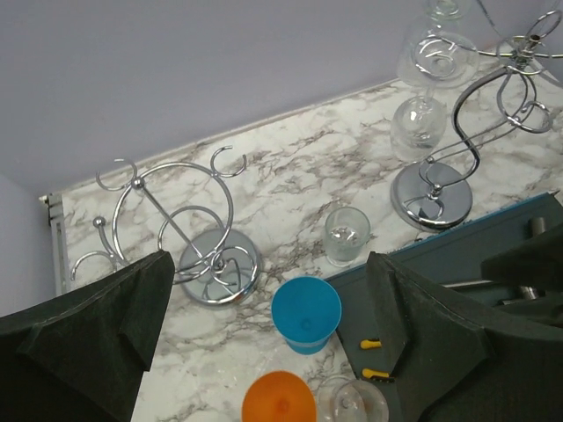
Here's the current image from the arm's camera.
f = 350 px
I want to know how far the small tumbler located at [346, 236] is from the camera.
Roughly 56.1 cm from the viewpoint.

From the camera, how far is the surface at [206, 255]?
About 61.0 cm.

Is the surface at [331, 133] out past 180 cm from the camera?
No.

